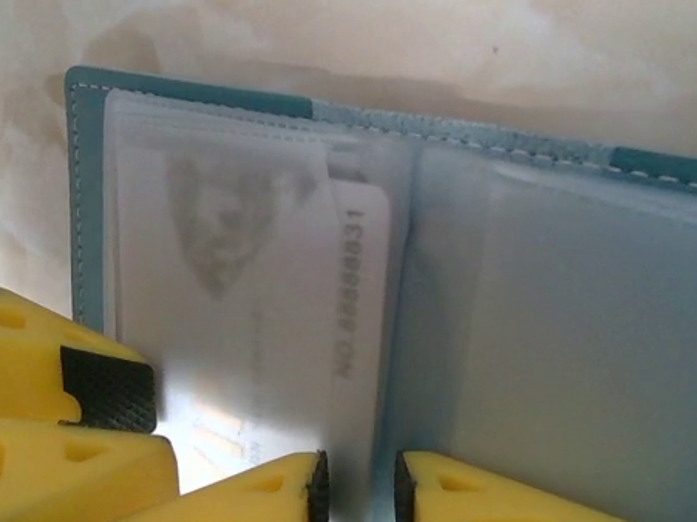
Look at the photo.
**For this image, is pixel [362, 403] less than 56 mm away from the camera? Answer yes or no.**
No

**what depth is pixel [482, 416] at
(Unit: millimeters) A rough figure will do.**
80 mm

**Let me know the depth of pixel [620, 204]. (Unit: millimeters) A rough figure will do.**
67 mm

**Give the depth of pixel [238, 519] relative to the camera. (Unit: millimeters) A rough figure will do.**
70 mm

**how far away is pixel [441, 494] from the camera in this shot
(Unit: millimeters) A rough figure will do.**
75 mm

